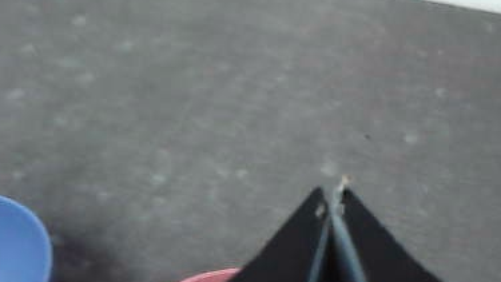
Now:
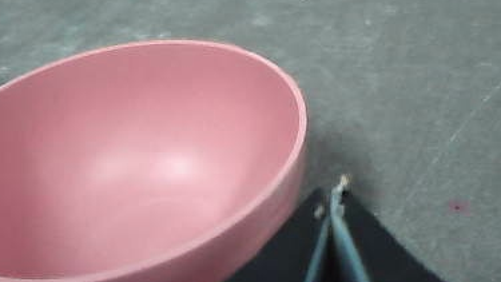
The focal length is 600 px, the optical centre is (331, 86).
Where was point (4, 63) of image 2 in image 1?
[104, 188]
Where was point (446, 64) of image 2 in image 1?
[493, 262]
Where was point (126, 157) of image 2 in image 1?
out of view
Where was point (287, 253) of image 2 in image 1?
on the gripper
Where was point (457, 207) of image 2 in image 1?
out of view
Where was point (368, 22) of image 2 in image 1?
[425, 188]
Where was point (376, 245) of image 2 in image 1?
on the gripper
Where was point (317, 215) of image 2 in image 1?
on the gripper
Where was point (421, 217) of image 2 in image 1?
out of view
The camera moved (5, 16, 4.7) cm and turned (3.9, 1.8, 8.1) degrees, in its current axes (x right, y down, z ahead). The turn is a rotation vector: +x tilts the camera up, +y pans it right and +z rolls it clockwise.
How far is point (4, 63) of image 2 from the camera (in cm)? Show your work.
Match in image 1: (104, 188)
Lens distortion: small
Corrected for the turn = (104, 188) rotated by (-3.9, -1.8, -8.1) degrees = (99, 265)
Disparity in y = 265 − 63 = 202 px
Pixels from centre = 265 − 86 = 179 px
Depth = (focal length × move down − pixels from centre × move ahead) / disparity = (600 × 16 − 179 × 4.7) / 202 = (9600 − 841.3) / 202 = 8758.7 / 202 = 43.4 cm
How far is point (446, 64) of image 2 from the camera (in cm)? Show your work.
Match in image 1: (493, 262)
Lens distortion: small
Corrected for the turn = (493, 262) rotated by (-3.9, -1.8, -8.1) degrees = (502, 282)
Disparity in y = 282 − 64 = 218 px
Pixels from centre = 282 − 86 = 196 px
Depth = (focal length × move down − pixels from centre × move ahead) / disparity = (600 × 16 − 196 × 4.7) / 218 = (9600 − 921.2) / 218 = 8678.8 / 218 = 39.8 cm
